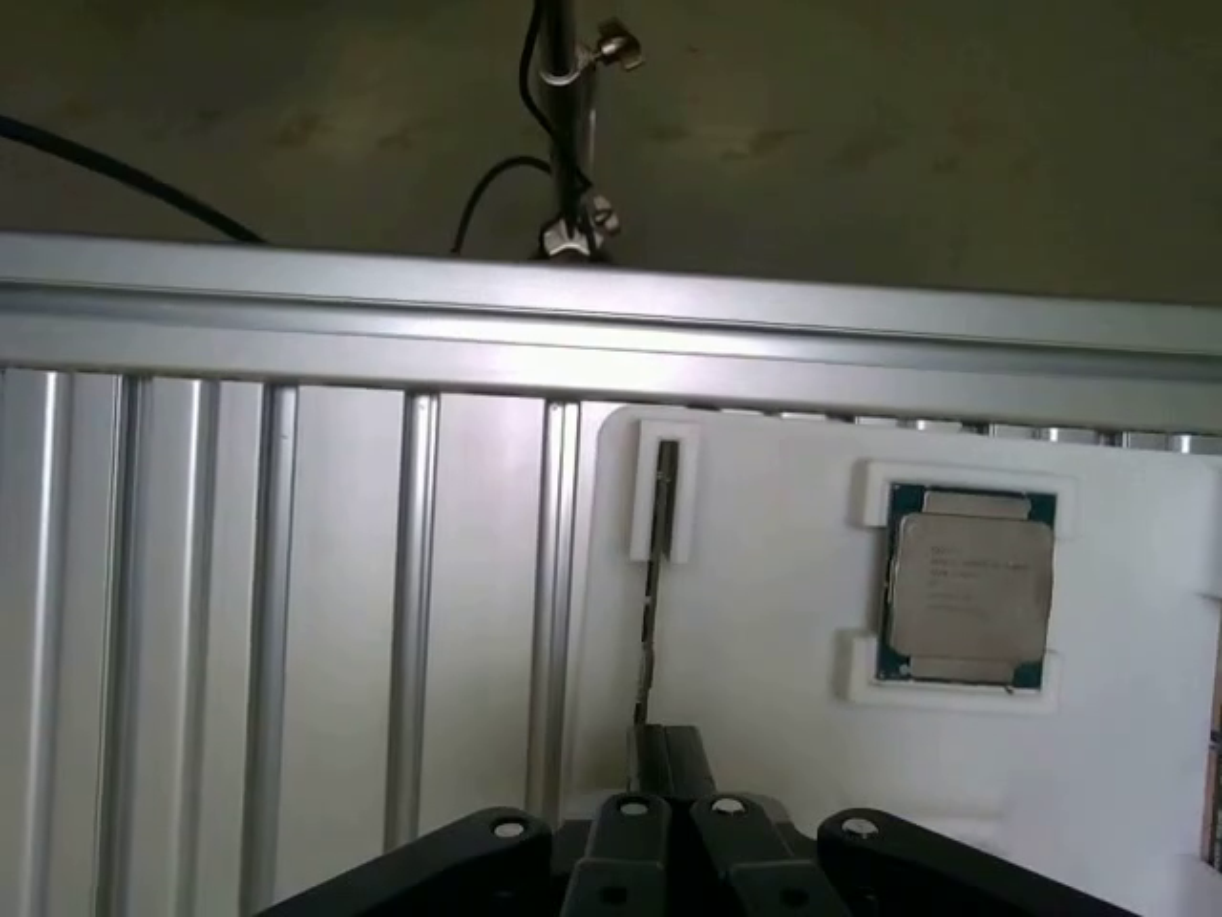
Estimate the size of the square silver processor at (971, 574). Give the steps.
Real size ≈ 4.8 cm
Endpoints: (964, 680), (977, 497)
Size in the image = √((977 - 964)² + (680 - 497)²) = 183 px
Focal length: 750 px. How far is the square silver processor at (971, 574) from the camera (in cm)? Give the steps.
Distance = focal length × real size / size in the image = 750 × 4.8 / 183 = 19.7 cm
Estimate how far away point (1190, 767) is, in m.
0.210
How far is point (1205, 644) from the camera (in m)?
0.211
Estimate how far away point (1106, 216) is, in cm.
110.2
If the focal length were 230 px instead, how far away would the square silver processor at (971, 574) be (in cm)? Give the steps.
Distance = focal length × real size / size in the image = 230 × 4.8 / 183 = 6.0 cm
